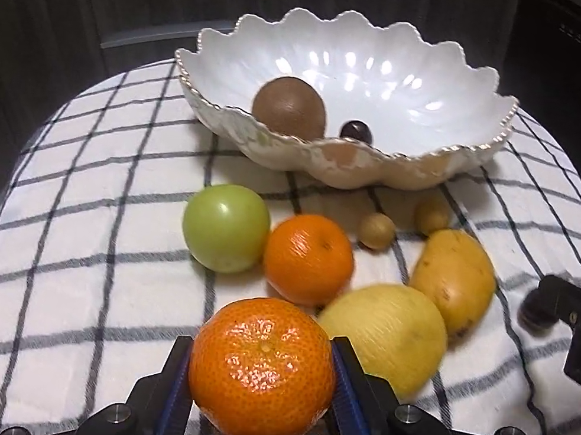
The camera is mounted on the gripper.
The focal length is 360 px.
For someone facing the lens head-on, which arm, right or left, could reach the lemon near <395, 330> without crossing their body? left
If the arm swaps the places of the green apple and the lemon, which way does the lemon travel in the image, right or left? left
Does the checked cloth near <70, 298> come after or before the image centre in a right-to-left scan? after
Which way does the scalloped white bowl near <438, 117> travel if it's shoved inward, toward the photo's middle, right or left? left
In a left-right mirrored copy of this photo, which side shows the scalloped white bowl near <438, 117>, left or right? left
